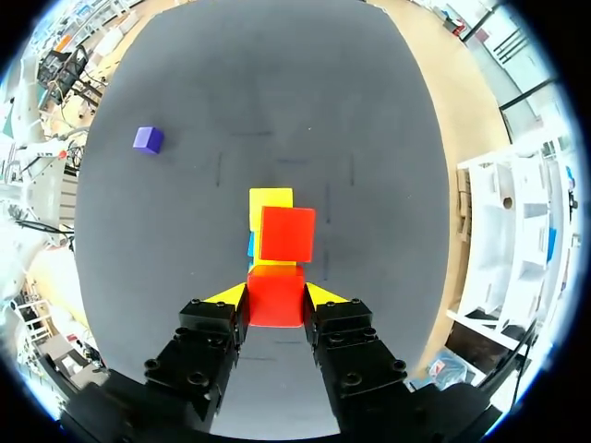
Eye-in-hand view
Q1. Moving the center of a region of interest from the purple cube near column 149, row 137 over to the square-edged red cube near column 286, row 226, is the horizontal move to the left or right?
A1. right

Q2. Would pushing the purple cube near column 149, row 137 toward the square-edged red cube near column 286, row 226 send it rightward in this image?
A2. yes

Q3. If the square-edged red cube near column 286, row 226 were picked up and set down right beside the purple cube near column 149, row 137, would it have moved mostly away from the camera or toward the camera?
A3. away from the camera

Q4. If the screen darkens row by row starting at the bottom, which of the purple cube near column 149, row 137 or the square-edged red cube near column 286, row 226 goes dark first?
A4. the square-edged red cube

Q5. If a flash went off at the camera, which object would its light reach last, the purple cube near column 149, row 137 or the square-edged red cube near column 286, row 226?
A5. the purple cube

